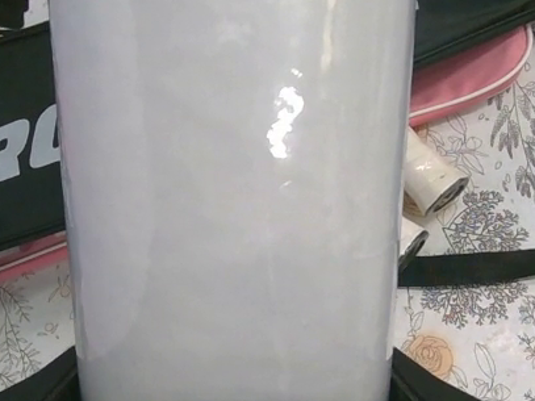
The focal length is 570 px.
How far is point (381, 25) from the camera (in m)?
0.082
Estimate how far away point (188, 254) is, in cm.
8.3
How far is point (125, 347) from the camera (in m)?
0.090
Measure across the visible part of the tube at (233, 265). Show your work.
Actual span ≈ 5.4 cm
Edge pixels: (72, 265), (396, 265)
Span in the image = 396 - 72 = 324 px
